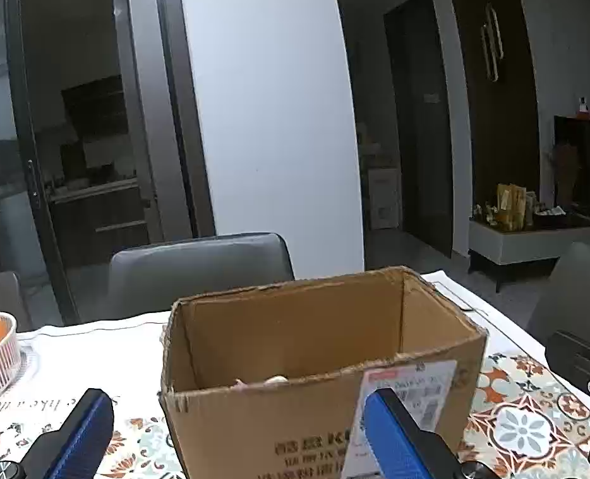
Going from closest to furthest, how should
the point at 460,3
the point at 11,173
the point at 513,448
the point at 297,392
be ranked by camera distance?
the point at 297,392, the point at 513,448, the point at 11,173, the point at 460,3

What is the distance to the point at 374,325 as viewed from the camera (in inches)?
15.50

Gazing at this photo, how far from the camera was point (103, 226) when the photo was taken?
3204 millimetres

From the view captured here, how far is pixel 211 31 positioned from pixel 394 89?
2549 mm

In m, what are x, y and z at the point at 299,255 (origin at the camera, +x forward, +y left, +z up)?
(1.573, -0.019, -0.063)

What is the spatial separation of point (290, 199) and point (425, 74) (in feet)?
6.893

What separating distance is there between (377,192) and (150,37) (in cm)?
265.6

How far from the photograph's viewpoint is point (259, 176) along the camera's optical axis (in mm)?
1462

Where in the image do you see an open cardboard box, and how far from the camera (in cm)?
[325, 385], 23.1 cm

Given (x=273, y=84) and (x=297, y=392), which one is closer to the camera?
(x=297, y=392)

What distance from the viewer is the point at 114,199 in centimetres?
318.7

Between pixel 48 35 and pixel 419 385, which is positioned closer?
pixel 419 385

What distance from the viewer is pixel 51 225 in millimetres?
1445

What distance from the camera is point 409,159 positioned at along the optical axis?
3454 millimetres

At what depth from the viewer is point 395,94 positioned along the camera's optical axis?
3.427 meters

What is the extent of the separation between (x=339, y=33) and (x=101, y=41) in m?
2.649

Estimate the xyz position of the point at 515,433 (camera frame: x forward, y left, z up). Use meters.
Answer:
(0.327, -0.243, -0.191)

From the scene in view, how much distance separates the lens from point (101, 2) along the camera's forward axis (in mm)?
2493
